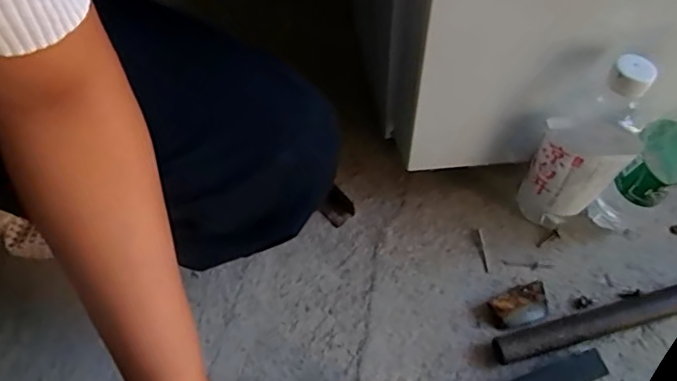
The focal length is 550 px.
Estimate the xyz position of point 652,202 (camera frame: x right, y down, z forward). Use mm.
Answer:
(295, 11, 516)

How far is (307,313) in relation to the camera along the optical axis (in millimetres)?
564

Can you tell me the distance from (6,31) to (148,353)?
0.195 metres

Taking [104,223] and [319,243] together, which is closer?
[104,223]

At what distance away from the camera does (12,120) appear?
0.299 m

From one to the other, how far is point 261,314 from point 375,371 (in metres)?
0.129

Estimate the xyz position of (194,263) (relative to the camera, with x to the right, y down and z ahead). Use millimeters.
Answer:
(-108, 54, 411)

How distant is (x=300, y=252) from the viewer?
601mm

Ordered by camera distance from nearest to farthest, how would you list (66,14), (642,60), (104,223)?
(66,14)
(104,223)
(642,60)

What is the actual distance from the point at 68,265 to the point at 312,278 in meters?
0.293

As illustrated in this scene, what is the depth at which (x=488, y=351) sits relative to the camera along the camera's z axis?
0.533 m

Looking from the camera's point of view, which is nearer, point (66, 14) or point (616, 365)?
point (66, 14)

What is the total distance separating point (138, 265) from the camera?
33.3 cm

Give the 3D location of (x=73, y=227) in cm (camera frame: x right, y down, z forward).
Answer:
(-15.2, 2.1, 31.5)

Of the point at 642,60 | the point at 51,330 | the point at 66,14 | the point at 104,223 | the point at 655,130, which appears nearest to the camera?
the point at 66,14

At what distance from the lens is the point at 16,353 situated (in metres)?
0.548

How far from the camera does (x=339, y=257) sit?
1.942 ft

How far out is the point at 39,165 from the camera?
1.002 ft

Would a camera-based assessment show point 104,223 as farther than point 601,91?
No

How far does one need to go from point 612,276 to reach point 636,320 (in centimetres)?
5.5

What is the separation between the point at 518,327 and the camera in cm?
53.7

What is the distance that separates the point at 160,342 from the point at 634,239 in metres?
0.499

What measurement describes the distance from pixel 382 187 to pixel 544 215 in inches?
7.05
